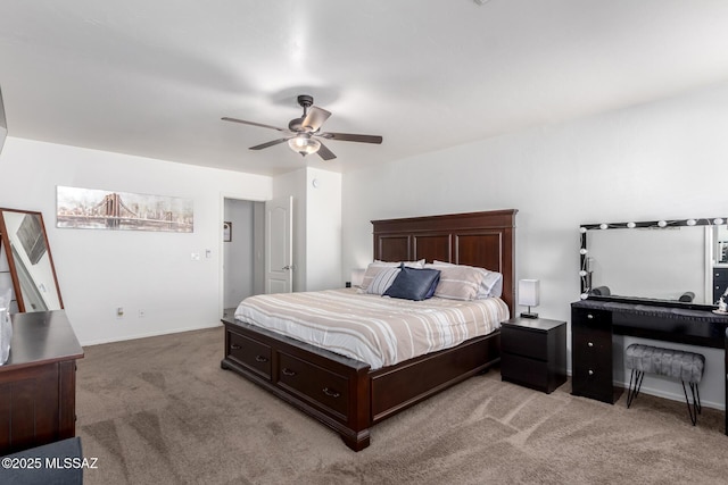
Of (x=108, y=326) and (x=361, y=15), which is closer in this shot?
(x=361, y=15)

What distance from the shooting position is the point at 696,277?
9.60 ft

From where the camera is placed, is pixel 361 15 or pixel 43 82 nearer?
pixel 361 15

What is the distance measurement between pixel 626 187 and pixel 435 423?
2661 millimetres

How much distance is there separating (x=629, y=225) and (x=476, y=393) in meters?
1.97

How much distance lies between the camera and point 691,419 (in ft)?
8.74

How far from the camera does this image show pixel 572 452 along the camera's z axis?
7.45 feet

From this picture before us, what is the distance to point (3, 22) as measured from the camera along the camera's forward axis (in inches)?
81.7

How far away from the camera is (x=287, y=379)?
2973mm

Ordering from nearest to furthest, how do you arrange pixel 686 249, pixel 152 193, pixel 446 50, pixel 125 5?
pixel 125 5 < pixel 446 50 < pixel 686 249 < pixel 152 193

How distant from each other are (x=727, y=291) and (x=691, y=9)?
6.75 ft

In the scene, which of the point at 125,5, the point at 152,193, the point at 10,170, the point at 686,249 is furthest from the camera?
the point at 152,193

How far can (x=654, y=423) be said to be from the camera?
104 inches

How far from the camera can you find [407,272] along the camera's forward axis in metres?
4.04

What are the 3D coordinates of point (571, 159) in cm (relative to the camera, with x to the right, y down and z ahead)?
(205, -82, 365)

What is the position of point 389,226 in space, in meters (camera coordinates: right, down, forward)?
(0.36, -0.22, 5.23)

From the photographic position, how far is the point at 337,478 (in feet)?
6.64

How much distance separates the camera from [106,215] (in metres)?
4.82

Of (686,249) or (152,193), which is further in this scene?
(152,193)

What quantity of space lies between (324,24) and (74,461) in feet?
7.64

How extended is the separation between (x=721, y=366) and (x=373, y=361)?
108 inches

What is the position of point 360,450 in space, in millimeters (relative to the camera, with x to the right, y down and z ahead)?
(-25, 1294, 2301)

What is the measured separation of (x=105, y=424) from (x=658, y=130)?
16.2 ft
